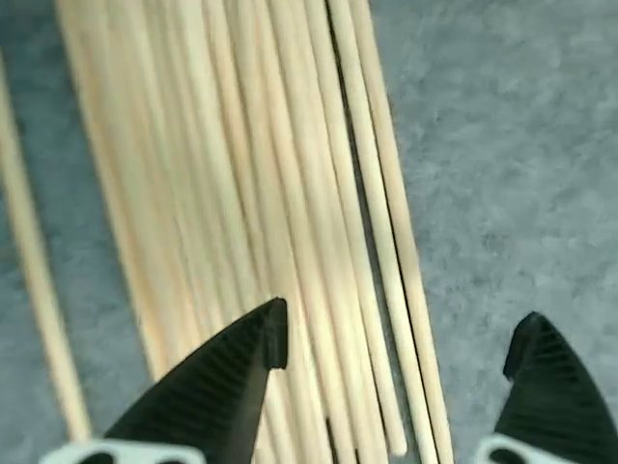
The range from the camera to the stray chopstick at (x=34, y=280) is 0.15m.
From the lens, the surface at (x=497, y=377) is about 0.17m away.
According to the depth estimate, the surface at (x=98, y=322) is 0.15m from the camera.
